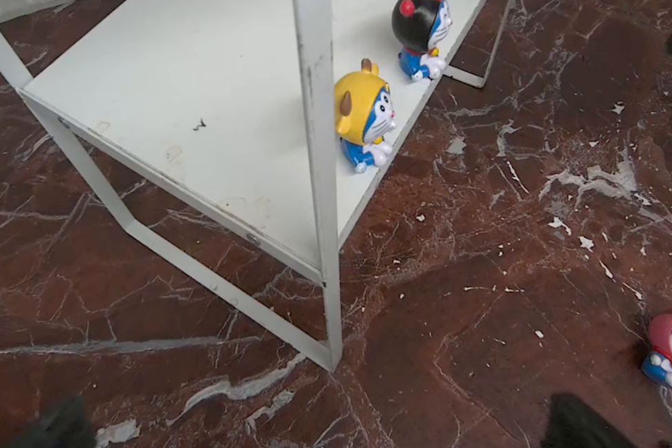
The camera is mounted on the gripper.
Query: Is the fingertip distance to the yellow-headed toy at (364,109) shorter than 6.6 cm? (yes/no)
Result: no
